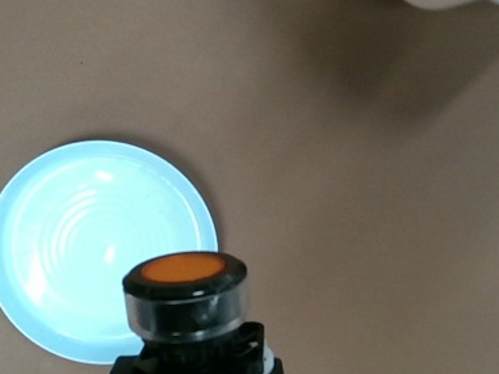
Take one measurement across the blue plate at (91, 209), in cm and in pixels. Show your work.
True size ~ 18.1 cm
Edge pixels: (23, 332), (157, 156)
Size in the image = sqrt((157 - 23)**2 + (332 - 156)**2) = 221 px
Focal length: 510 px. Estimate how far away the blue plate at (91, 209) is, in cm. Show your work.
Distance from the camera = focal length * true size / size in the image = 510 * 18.1 / 221 = 41.8 cm
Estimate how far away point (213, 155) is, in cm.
42.2
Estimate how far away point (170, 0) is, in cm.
39.7
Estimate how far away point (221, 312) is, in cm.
13.3
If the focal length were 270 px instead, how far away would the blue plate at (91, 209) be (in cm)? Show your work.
Distance from the camera = focal length * true size / size in the image = 270 * 18.1 / 221 = 22.1 cm
